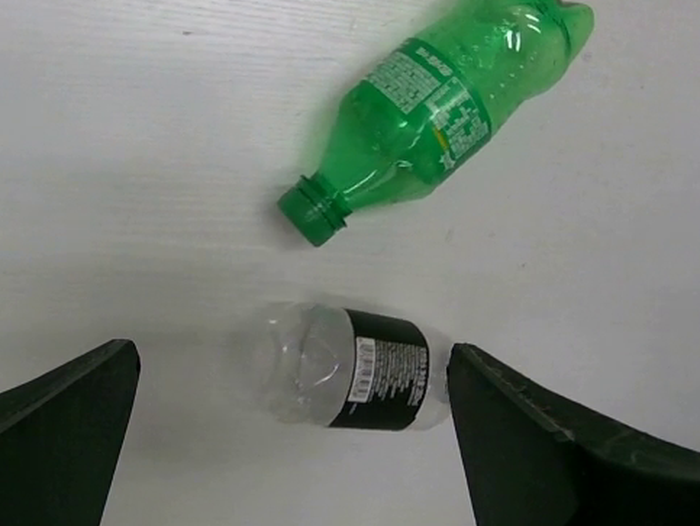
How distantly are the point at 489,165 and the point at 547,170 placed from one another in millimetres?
37

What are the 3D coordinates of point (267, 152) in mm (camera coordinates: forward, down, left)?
(286, -55, 42)

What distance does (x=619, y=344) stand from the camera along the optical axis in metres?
0.378

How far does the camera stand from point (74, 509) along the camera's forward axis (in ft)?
0.355

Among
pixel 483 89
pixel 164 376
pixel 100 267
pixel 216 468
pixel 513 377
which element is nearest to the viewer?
pixel 513 377

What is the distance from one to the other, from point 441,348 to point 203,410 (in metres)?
0.142

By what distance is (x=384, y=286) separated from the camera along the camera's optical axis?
1.057ft

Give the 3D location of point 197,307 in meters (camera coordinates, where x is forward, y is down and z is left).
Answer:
(0.295, 0.024, 0.080)

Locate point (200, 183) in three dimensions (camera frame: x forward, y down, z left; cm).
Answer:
(28.0, -3.9, 7.4)

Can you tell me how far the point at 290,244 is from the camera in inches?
11.84

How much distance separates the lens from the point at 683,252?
0.373 metres

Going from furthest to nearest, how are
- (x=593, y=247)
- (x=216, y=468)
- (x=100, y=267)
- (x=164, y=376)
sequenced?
(x=593, y=247), (x=216, y=468), (x=164, y=376), (x=100, y=267)

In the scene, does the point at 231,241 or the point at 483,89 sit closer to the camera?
the point at 483,89

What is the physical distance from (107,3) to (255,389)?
206 millimetres

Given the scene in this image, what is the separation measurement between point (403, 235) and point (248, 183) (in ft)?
0.294

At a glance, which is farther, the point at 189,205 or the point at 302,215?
the point at 189,205

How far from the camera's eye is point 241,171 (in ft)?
0.934

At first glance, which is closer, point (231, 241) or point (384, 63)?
point (384, 63)

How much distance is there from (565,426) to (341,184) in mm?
182

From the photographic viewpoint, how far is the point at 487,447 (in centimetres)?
11.7

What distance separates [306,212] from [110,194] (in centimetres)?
9.8

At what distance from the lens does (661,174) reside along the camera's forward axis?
35.4cm

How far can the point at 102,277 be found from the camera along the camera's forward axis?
278mm
